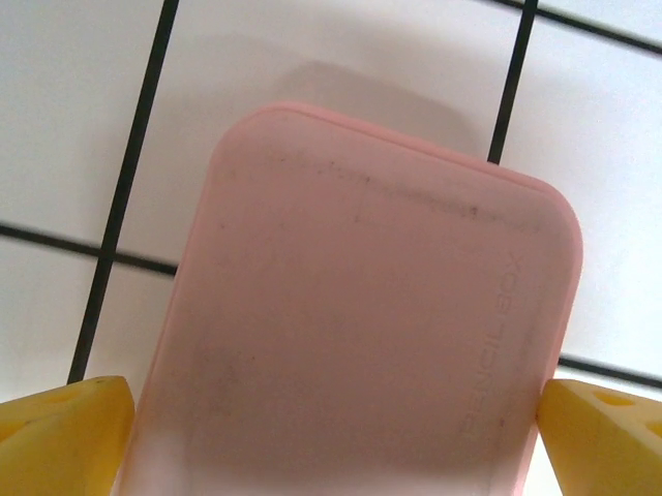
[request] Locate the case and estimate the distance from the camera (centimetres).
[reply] (362, 310), 9.0cm
